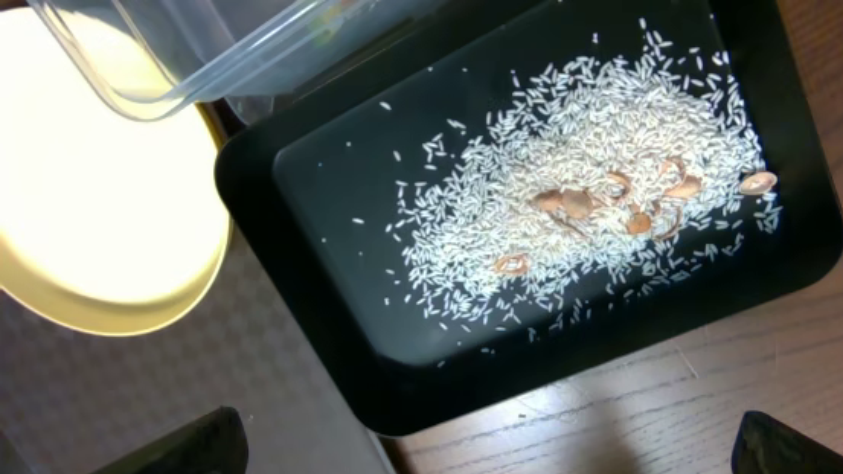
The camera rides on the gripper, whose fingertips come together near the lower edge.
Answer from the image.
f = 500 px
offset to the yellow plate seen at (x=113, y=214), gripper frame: Left 0.230 m, down 0.022 m and forward 0.217 m.
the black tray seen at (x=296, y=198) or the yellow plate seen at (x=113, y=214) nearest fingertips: The black tray.
